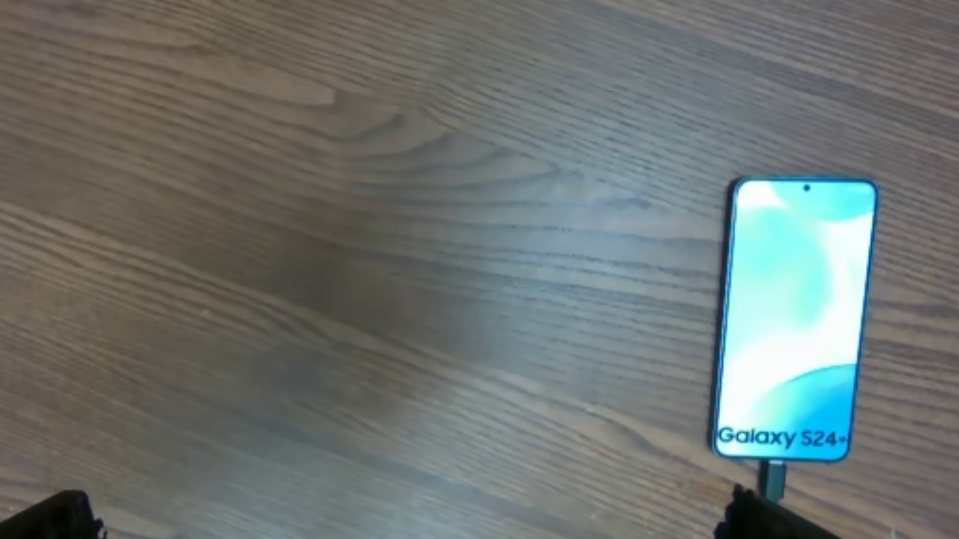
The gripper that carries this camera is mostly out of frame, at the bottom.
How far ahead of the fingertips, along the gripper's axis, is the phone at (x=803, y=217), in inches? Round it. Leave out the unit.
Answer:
10
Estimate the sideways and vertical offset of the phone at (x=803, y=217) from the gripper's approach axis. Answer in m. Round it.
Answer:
right: 0.22 / down: 0.03
